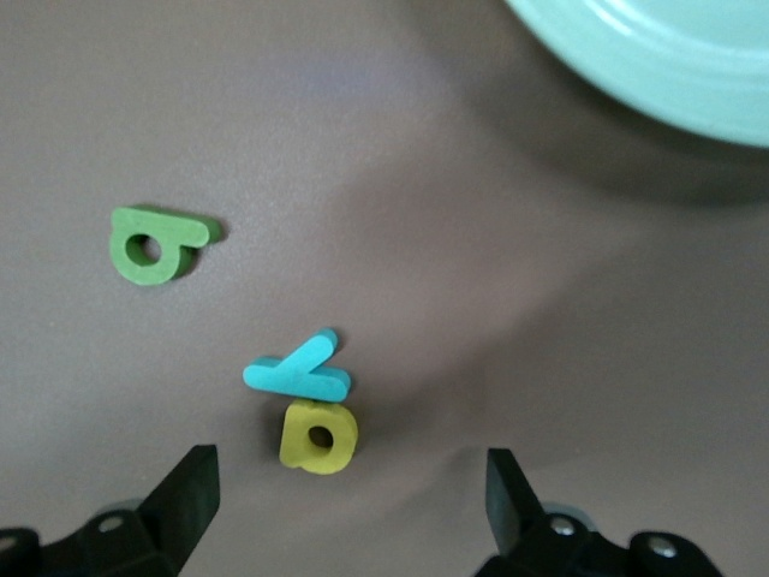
(1) how far to the blue plate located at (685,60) from the fingertips
Solution: about 15.7cm
